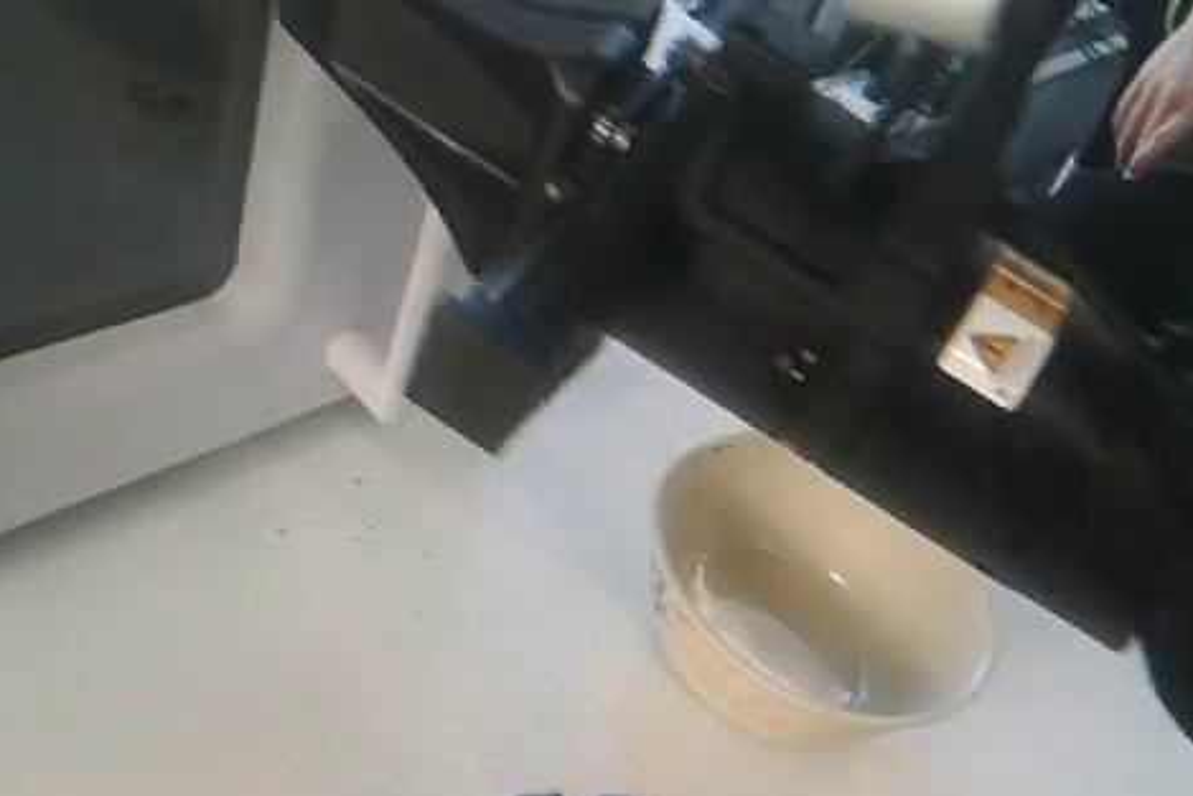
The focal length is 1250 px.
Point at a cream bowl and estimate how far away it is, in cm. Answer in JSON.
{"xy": [820, 609], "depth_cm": 45.4}
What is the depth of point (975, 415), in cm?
23.3
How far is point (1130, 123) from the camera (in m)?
1.067
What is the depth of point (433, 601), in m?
0.427
